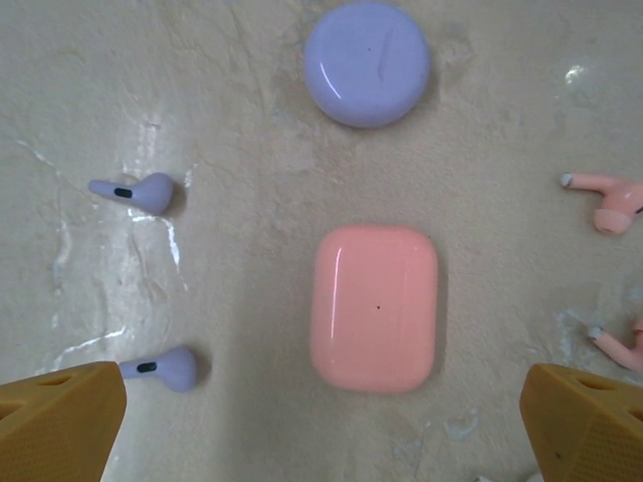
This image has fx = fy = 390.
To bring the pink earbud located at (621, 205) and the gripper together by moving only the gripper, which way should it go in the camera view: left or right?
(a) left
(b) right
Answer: b
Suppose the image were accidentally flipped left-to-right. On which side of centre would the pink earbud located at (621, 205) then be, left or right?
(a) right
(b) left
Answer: b
